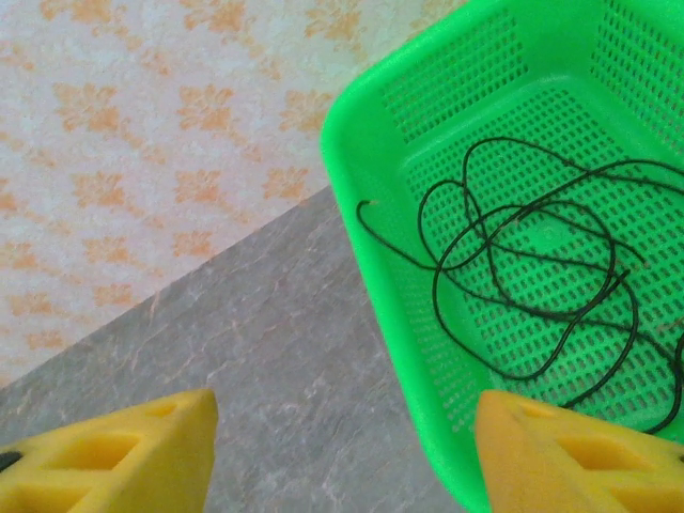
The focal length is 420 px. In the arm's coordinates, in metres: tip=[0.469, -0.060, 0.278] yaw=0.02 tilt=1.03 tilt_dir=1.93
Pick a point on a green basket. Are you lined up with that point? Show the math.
Green basket: at (401, 310)
Where the gripper would land, going straight down: (525, 453)
Error right in the picture: about -0.049 m
Error up in the picture: about 0.086 m
Picture right, in the arm's axes = (cos(yaw), sin(yaw)) = (cos(0.02), sin(0.02)) = (1.000, 0.020)
Picture up, in the arm's axes = (-sin(yaw), cos(yaw)) = (-0.020, 1.000)
Move = error right * picture right + error up * picture up = -0.049 * (1.000, 0.020) + 0.086 * (-0.020, 1.000) = (-0.051, 0.085) m
Goal = tip + move = (0.469, -0.060) + (-0.051, 0.085) = (0.418, 0.025) m
Length of the move = sqrt((-0.051)^2 + 0.085^2) = 0.099 m
Lined up (within 0.02 m)? 0.099 >= 0.02, so no
